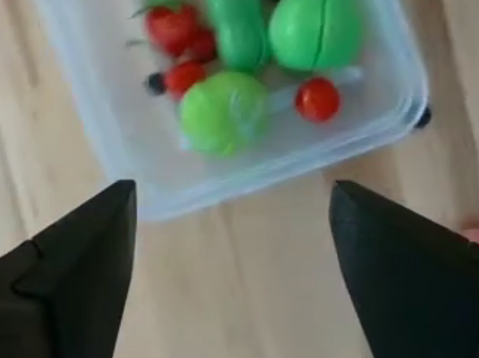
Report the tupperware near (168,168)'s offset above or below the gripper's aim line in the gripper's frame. down by 8.4 cm
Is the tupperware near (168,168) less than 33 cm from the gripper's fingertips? yes
